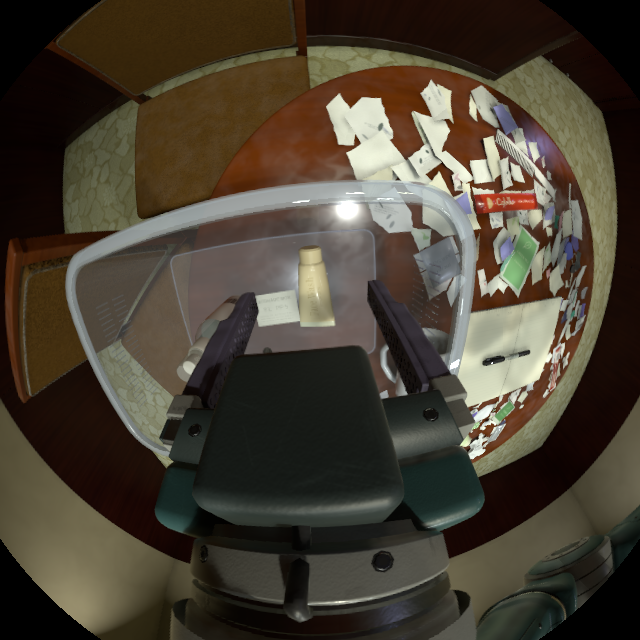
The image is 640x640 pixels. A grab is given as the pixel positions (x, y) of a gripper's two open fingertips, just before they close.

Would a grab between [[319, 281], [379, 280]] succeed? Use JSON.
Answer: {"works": false, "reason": "finger_hits_object"}

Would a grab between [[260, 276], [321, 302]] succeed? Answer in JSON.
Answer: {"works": false, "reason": "finger_hits_object"}

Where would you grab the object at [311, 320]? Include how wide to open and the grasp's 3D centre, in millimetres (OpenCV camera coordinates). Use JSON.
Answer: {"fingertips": [[290, 289], [338, 286]], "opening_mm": 58, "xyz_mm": [-7, -39, 278]}

